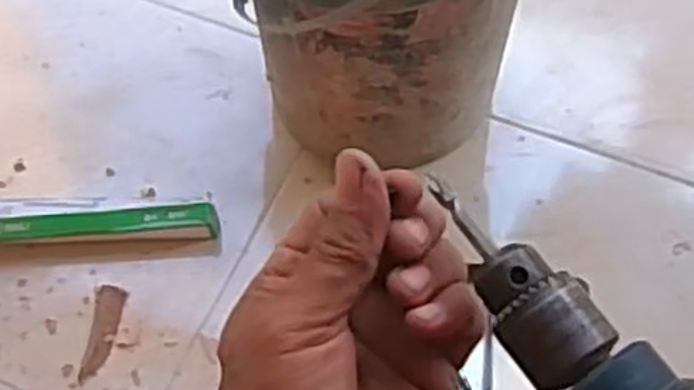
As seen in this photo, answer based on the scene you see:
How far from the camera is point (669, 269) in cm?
97.8

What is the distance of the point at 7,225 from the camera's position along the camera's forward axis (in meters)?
0.99

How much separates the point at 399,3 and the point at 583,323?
554 millimetres

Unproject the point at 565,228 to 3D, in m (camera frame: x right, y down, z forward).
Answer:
(0.232, 0.036, 1.017)

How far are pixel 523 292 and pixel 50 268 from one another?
0.77 meters

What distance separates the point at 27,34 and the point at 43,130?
0.467 feet

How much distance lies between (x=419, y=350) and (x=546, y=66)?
83.7 centimetres

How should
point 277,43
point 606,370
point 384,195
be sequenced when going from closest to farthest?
point 606,370, point 384,195, point 277,43

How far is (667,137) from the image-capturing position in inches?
42.92

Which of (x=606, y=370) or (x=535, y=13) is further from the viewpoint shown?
(x=535, y=13)

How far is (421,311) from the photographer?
334 mm

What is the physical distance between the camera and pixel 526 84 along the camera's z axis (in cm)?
111.5

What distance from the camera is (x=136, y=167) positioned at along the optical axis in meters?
1.06

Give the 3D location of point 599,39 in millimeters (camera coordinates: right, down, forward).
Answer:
(304, -188, 1167)

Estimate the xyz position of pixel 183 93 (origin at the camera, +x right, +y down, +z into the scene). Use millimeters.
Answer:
(-189, -117, 1113)

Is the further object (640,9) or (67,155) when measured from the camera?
(640,9)

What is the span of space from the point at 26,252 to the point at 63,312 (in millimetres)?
82

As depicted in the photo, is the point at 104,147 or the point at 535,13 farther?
the point at 535,13

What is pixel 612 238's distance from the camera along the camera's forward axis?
0.99 metres

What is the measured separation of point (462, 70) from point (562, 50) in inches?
10.26

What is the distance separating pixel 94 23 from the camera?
1176 mm

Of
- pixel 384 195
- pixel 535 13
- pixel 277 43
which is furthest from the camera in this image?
pixel 535 13

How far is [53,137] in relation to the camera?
42.88 inches
